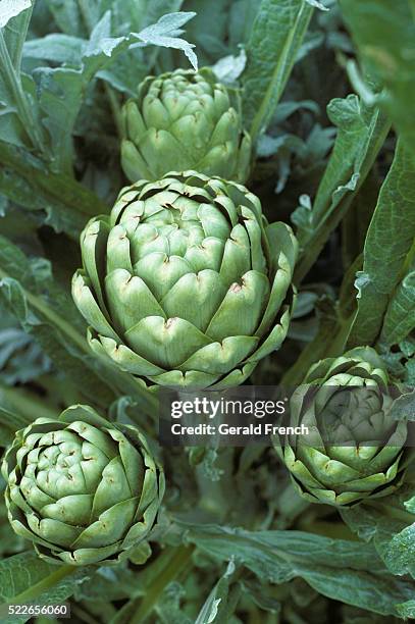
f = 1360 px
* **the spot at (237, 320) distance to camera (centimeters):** 68.3
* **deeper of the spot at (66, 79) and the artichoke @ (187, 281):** spot at (66, 79)
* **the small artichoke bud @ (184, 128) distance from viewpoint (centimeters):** 76.8
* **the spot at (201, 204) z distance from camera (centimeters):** 70.4
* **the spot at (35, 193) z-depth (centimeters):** 82.5
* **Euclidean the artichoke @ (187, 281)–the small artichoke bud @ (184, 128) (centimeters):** 13.1
